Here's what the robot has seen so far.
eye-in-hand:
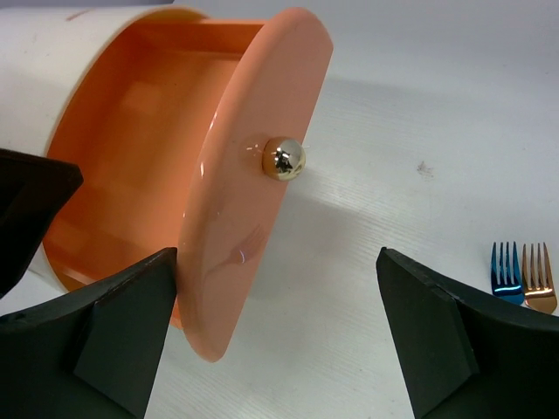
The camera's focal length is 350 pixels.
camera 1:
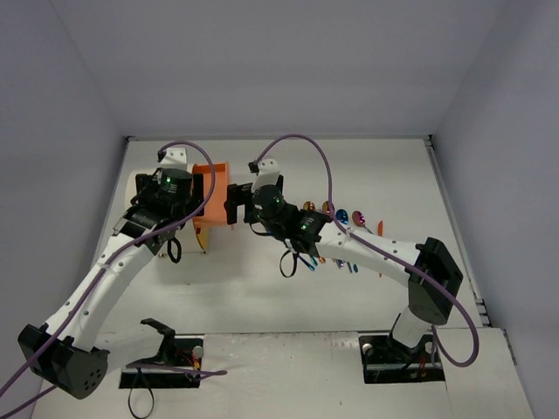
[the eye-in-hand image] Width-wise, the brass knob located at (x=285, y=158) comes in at 2.0 cm.
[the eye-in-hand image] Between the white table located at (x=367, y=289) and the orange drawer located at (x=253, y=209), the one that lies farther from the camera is the white table.
